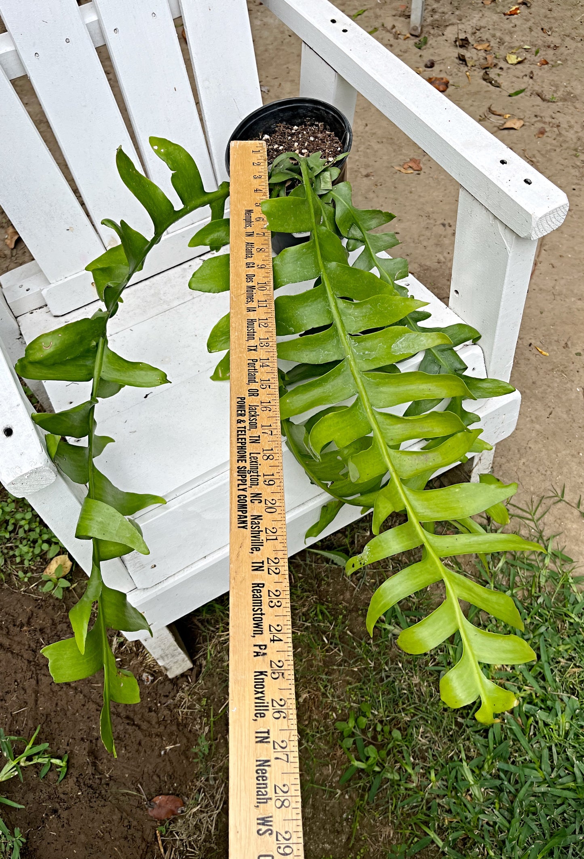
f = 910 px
Depth to the plant stem midrib seen at (382, 443), please. Tell me briefly.
Answer: 79.5 centimeters from the camera.
Estimate the camera's range to the pot rim seen at (291, 105). Tell me briefly.
Answer: 102.7 centimeters.
What depth does the camera see the fern leaf cactus plant seen at (370, 434) at? Tell me briefly.
Answer: Close to 88.2 centimeters.
how far the black plastic nursery pot seen at (293, 117) from the fern leaf cactus plant seen at (370, 434)
Tell me briefly.
Answer: About 39.8 centimeters.
I want the depth gap: how far behind the spot at (13, 408) is the spot at (549, 518)? Tell me briefly.
Answer: 41.8 centimeters more distance.
Tell me the distance from the viewpoint to the black plastic nursery pot seen at (293, 117). Answer in a sentence.
Answer: The camera is 103.8 centimeters from the black plastic nursery pot seen at (293, 117).
How far is the pot rim seen at (291, 105) from the plant stem midrib seen at (382, 443)? Answer in a sentence.
Answer: I get 44.9 centimeters.
